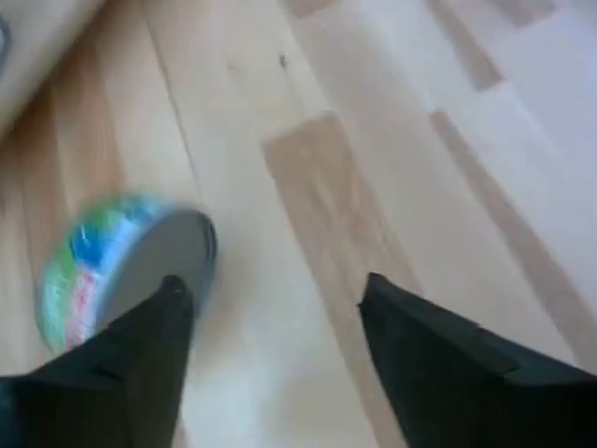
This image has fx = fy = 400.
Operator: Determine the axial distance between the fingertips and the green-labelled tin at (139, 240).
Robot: Approximately 0.045 meters.
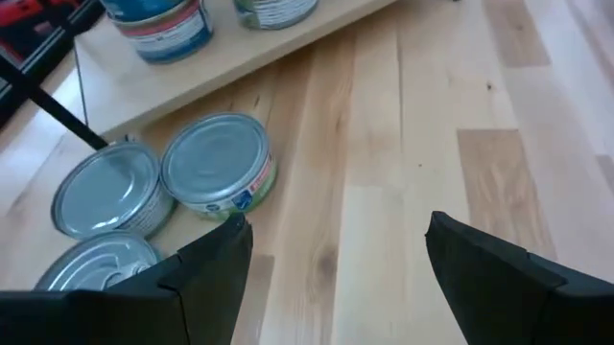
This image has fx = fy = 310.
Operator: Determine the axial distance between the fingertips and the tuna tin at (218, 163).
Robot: Approximately 0.124 meters.
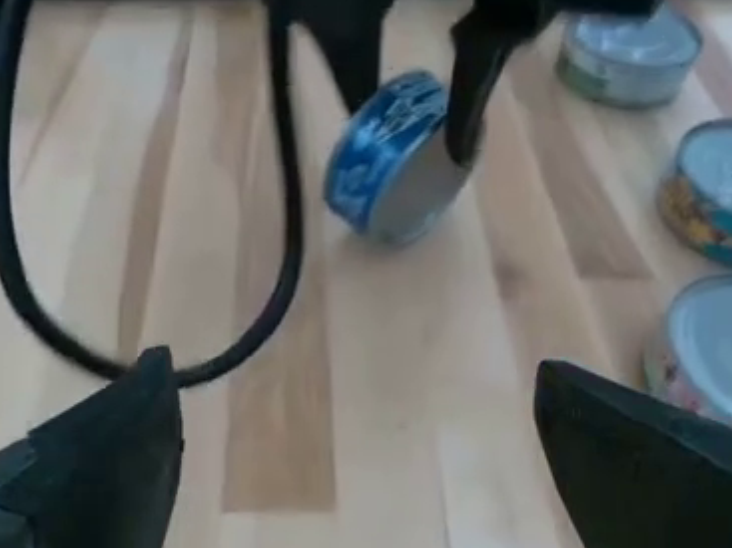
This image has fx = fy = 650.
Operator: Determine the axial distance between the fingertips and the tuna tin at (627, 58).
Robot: Approximately 0.327 meters.
